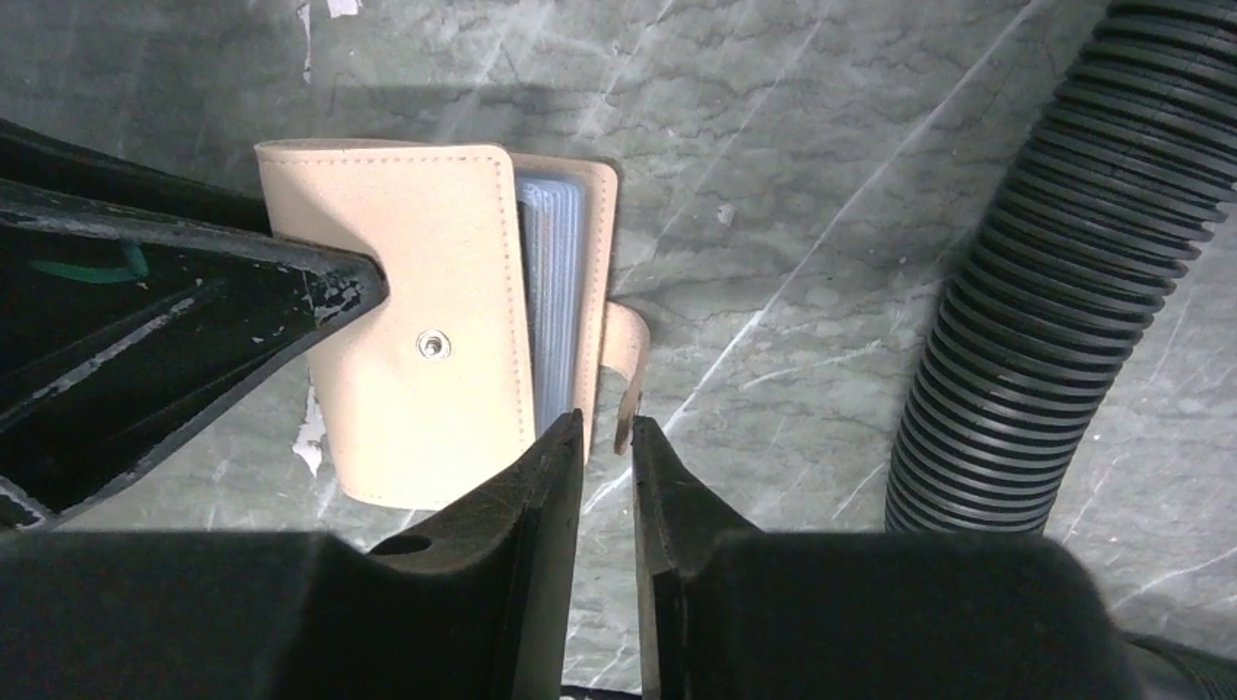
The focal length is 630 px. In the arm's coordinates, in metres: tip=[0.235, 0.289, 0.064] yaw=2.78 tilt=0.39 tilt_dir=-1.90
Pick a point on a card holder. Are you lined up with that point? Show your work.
Card holder: pixel (423, 372)
Where the gripper would land: (614, 329)
Offset right in the image: about -0.050 m
Offset up in the image: about 0.000 m
Image right, in the arm's axes = (cos(yaw), sin(yaw)) = (cos(2.78), sin(2.78)) = (-0.935, 0.354)
Image up, in the arm's axes = (-sin(yaw), cos(yaw)) = (-0.354, -0.935)
Move = offset right * image right + offset up * image up = -0.050 * (-0.935, 0.354) + 0.000 * (-0.354, -0.935) = (0.047, -0.018) m
Goal = tip + move = (0.235, 0.289) + (0.047, -0.018) = (0.282, 0.271) m
Distance to move = sqrt(0.047^2 + (-0.018)^2) = 0.050 m
Lined up (within 0.02 m)? 0.050 >= 0.02, so no
